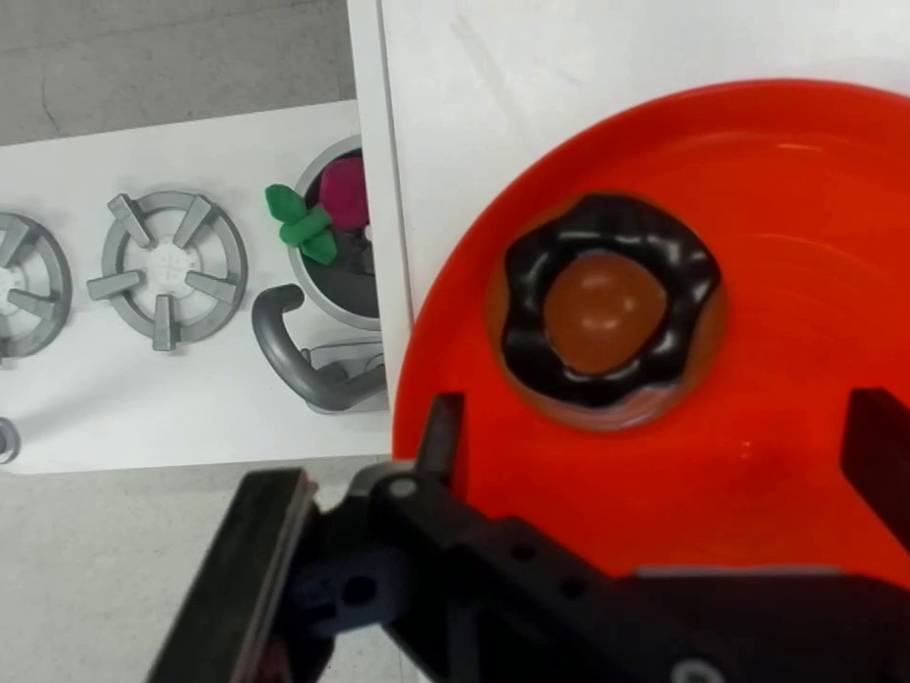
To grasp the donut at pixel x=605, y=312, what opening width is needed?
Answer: Approximately 5.6 centimetres.
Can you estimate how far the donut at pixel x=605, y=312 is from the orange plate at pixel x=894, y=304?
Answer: Approximately 7.6 centimetres.
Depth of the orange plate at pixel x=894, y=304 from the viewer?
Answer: Approximately 17.8 centimetres.
